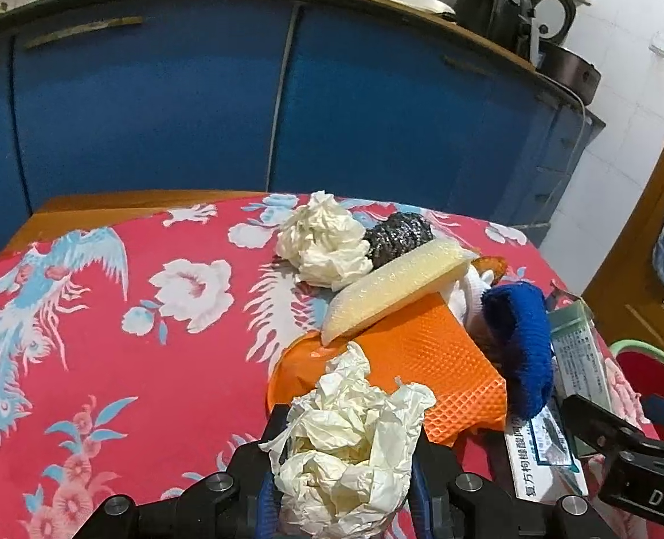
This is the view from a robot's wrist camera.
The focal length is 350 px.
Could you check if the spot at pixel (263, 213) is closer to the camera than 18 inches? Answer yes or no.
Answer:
yes
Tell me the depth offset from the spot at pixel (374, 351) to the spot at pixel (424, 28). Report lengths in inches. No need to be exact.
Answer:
13
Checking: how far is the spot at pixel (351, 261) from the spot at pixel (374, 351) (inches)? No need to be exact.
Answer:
3
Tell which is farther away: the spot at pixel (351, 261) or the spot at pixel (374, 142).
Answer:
spot at pixel (374, 142)
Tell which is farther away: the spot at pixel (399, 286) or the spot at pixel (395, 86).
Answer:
spot at pixel (395, 86)
